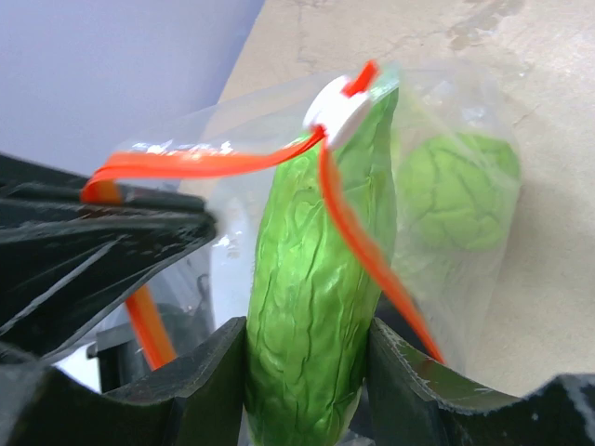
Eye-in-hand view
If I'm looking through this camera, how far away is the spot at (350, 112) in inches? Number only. 4.8
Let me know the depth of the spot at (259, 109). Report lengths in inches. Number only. 18.5
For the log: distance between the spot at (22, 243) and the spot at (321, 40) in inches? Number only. 14.7
